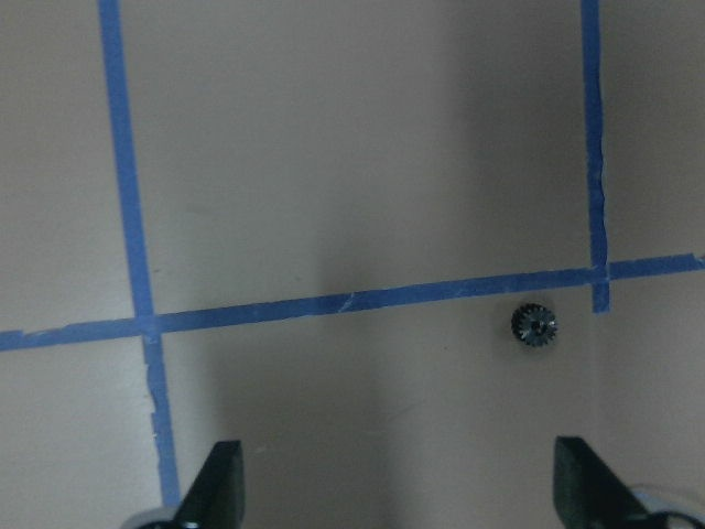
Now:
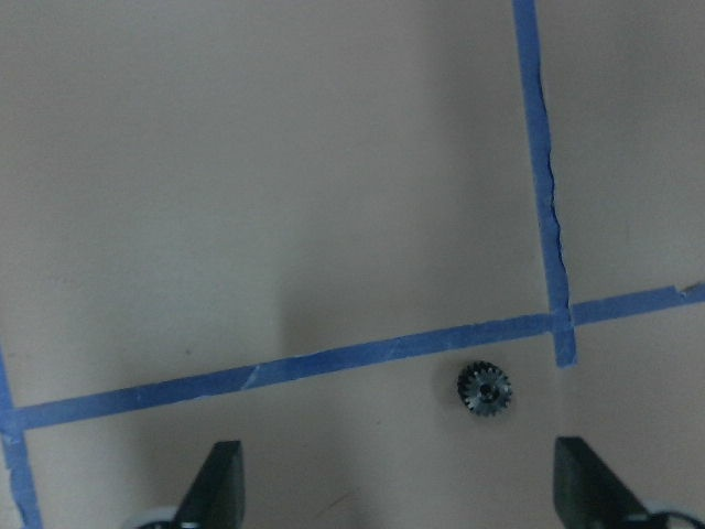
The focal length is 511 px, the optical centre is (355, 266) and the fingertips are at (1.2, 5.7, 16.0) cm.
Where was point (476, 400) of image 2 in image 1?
[527, 333]
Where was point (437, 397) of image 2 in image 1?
[495, 329]
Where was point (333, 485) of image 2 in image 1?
[404, 396]
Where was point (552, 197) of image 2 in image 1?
[600, 173]
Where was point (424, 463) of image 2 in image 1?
[481, 382]
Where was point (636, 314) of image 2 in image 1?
[660, 274]
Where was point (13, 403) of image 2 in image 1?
[154, 311]
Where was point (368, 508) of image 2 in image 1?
[431, 416]
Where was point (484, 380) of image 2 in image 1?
[534, 318]
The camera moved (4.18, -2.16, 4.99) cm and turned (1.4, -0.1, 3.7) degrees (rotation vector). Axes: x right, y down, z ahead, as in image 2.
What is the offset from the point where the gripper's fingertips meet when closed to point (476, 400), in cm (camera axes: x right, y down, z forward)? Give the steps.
Match in image 1: (527, 333)
Lens distortion: small
Corrected for the turn = (527, 333) rotated by (-1.4, 0.1, -3.7) degrees = (533, 334)
Shift in y = 334 - 400 = -66 px
Pixels from centre = 334 - 266 = 68 px
Depth = (focal length * move down - pixels from centre * move ahead) / shift = (511 * (-2.16) - 68 * 4.99) / (-66) = (-1103.76 - 339.32) / (-66) = -1443.08 / (-66) = 21.9 cm
Right of the camera = (x - centre x) * depth / focal length = (476 - 355) * 21.9 / 511 = 5.2 cm
Down from the camera = (y - centre y) * depth / focal length = (400 - 266) * 21.9 / 511 = 5.7 cm
Offset = (right, down, depth) - fingertips = (5.2, 5.7, 21.9) - (1.2, 5.7, 16.0) = (4.0, 0.0, 5.9) cm
Between the fingers? no
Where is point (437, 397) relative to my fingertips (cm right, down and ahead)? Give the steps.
Match in image 1: (495, 329)
Lens distortion: small
Corrected for the turn = (495, 329) rotated by (-1.4, 0.1, -3.7) degrees = (501, 332)
Shift in y = 332 - 397 = -65 px
Pixels from centre = 332 - 266 = 66 px
Depth = (focal length * move down - pixels from centre * move ahead) / shift = (511 * (-2.16) - 66 * 4.99) / (-65) = (-1103.76 - 329.34) / (-65) = -1433.1 / (-65) = 22.0 cm
Right of the camera = (x - centre x) * depth / focal length = (437 - 355) * 22.0 / 511 = 3.5 cm
Down from the camera = (y - centre y) * depth / focal length = (397 - 266) * 22.0 / 511 = 5.6 cm
Offset = (right, down, depth) - fingertips = (3.5, 5.6, 22.0) - (1.2, 5.7, 16.0) = (2.3, -0.1, 6.0) cm
Between the fingers? no
